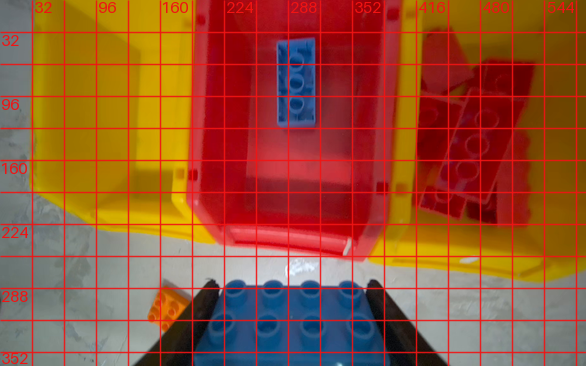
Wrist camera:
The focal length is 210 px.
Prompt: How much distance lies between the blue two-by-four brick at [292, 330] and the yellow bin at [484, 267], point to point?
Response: 15.7 cm

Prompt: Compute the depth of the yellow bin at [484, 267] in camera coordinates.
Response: 15.3 cm

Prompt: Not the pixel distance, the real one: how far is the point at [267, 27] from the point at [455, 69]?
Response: 14.3 cm

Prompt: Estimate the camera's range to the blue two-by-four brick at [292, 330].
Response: 7.1 cm

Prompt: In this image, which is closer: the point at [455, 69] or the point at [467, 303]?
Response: the point at [455, 69]

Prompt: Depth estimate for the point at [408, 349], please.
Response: 5.7 cm

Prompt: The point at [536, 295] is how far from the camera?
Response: 18.3 cm

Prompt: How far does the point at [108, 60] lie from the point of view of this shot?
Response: 18.5 cm

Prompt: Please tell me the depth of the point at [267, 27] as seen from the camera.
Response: 17.1 cm

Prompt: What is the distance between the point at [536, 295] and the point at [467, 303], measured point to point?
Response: 5.3 cm

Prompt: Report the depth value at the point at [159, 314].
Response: 21.7 cm

